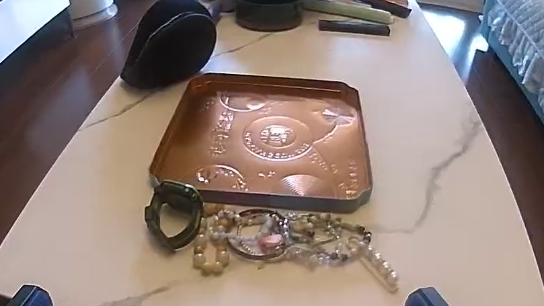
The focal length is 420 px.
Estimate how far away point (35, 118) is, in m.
1.387
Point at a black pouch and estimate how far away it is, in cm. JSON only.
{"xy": [169, 45], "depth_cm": 59.1}
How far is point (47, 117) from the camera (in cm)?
138.4
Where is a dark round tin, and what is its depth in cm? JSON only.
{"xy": [269, 7], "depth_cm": 77.2}
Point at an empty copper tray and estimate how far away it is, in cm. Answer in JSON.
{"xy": [266, 139], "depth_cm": 53.8}
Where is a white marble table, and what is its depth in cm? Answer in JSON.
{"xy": [461, 183], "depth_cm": 46.0}
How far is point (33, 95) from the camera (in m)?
1.506
